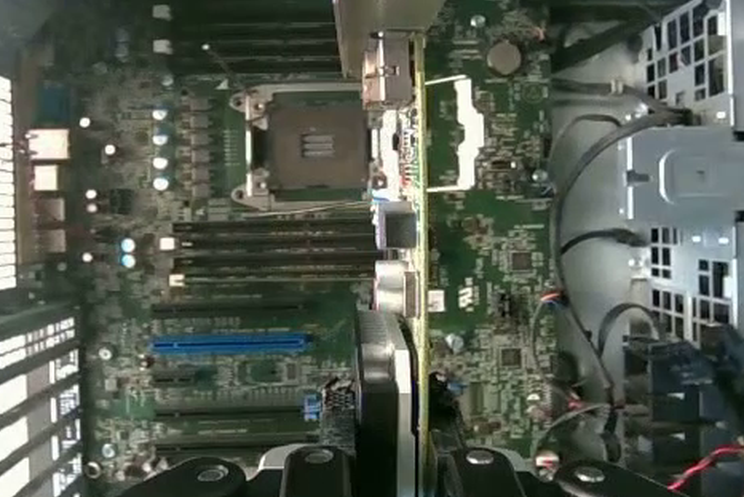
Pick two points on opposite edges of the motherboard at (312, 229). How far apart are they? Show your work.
Real span ≈ 29.6 cm
Opposite edges: (45, 251), (546, 210)
Span in pixels = sqrt((546 - 45)^2 + (251 - 210)^2) = 503 px
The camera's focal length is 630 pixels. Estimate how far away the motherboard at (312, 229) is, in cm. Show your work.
Distance from the camera = focal length * real span / span in pixels = 630 * 29.6 / 503 = 37.1 cm
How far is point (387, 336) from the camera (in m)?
0.14
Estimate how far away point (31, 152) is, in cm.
34.5
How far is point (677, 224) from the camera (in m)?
0.31
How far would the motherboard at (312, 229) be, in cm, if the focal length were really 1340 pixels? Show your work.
Distance from the camera = focal length * real span / span in pixels = 1340 * 29.6 / 503 = 78.9 cm
